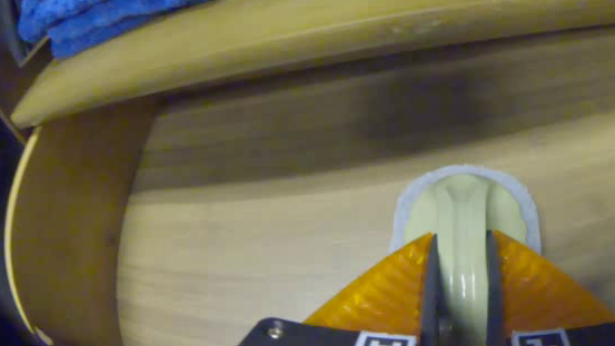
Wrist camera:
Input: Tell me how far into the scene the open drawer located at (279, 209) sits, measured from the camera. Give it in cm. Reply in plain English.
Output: Seen from the camera, the open drawer located at (279, 209) lies at a depth of 23.5 centimeters.
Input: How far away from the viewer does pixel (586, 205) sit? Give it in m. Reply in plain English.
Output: The distance from the camera to pixel (586, 205) is 0.157 meters.
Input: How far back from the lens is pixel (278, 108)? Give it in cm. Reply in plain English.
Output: Pixel (278, 108) sits 28.9 centimeters from the camera.
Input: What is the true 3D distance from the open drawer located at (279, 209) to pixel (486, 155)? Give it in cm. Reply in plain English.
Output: distance from the open drawer located at (279, 209) to pixel (486, 155) is roughly 13.6 centimeters
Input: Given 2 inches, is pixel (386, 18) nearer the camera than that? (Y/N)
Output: N
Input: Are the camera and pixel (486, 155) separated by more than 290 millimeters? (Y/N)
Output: N
